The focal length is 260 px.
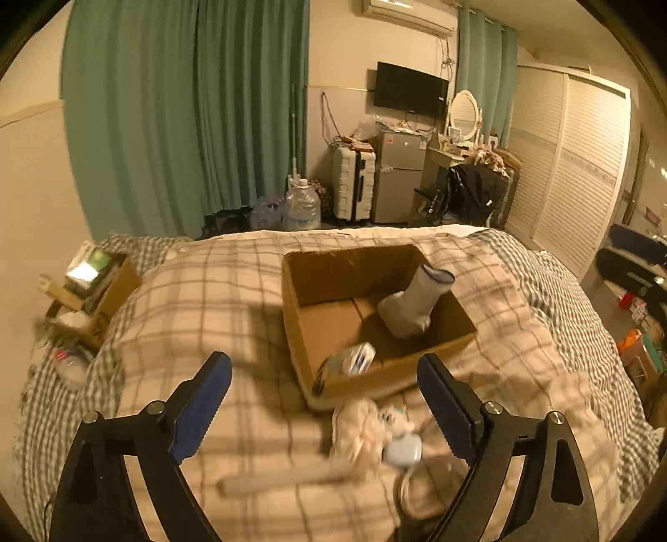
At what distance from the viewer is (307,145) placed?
1.98 metres

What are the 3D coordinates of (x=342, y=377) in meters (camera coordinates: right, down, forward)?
(0.017, 0.083, 0.221)

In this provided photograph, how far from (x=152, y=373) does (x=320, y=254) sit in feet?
0.91

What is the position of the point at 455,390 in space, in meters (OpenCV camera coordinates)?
(0.048, 0.038, 0.079)

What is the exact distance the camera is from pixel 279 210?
1.85 metres

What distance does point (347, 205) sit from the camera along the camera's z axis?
1940 mm

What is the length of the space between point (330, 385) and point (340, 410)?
0.06 m

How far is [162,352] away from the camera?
0.27 meters

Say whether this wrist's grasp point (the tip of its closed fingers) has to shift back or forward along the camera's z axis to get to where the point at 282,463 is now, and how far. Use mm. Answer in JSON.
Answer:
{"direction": "forward", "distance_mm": 77}

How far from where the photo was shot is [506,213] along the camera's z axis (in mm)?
2174

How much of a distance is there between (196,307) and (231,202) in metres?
2.13

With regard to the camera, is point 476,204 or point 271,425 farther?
point 476,204

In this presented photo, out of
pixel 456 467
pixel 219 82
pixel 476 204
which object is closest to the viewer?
pixel 456 467

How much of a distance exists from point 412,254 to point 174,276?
1.266ft

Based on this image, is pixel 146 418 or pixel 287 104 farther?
pixel 287 104

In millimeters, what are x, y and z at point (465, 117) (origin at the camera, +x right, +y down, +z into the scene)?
(1376, -1629, 1807)

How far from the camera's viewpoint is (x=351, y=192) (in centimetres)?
187.2

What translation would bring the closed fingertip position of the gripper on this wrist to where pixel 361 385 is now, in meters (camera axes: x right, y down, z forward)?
(0.037, 0.063, 0.107)

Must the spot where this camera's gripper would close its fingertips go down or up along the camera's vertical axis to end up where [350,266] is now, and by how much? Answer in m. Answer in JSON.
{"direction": "up", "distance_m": 0.063}

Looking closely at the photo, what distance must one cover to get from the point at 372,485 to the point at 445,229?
2.666ft

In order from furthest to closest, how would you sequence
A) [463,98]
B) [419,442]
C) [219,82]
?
1. [463,98]
2. [219,82]
3. [419,442]

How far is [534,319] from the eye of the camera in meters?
0.34

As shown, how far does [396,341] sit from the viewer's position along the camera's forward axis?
374 mm

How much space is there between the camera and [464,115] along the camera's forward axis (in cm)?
179.2

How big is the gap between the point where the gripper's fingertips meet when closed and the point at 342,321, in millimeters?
272

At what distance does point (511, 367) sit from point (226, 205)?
2.39 metres

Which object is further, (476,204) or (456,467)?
(476,204)
